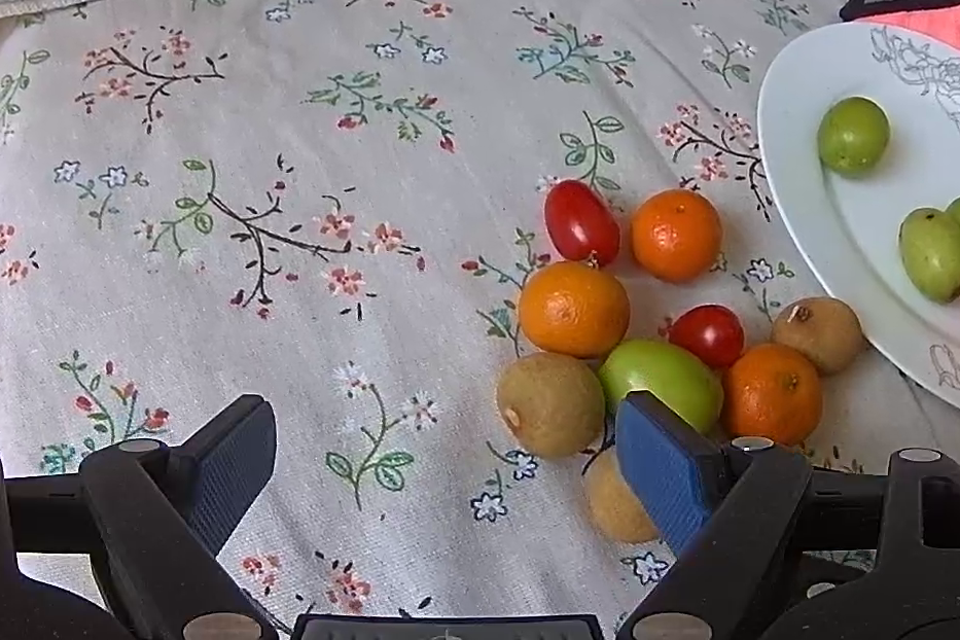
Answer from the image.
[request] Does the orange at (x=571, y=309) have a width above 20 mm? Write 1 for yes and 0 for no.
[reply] 1
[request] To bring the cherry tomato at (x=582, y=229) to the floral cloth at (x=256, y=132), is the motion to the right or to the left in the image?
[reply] Left.
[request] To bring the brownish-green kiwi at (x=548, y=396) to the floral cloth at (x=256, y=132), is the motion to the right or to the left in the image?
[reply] Left.
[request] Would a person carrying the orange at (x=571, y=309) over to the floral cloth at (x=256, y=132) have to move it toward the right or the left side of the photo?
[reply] Left.
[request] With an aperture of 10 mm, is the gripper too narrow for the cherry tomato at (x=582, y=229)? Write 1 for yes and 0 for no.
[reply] 1
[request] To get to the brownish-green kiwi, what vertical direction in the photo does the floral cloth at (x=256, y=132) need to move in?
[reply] Down.
